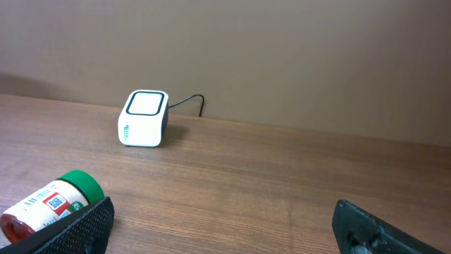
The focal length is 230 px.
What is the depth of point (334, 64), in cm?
54.3
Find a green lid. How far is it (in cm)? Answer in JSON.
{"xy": [77, 177], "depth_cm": 28.7}
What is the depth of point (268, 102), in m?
0.606
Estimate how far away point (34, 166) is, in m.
0.401
